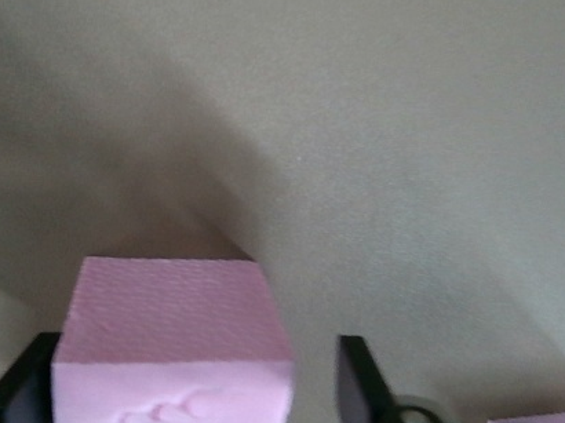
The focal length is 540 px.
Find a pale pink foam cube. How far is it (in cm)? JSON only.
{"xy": [172, 367], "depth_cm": 13.1}
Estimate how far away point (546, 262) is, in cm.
20.7
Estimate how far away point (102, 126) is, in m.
0.17
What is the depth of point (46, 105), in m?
0.17
